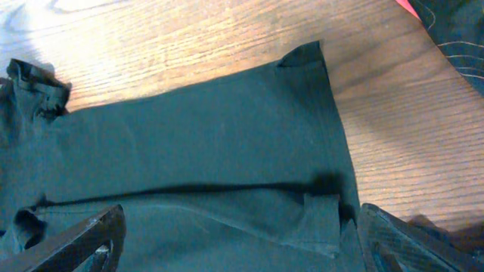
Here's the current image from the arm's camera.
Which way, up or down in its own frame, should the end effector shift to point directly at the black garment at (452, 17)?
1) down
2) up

2

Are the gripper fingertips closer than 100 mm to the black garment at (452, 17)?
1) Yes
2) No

2

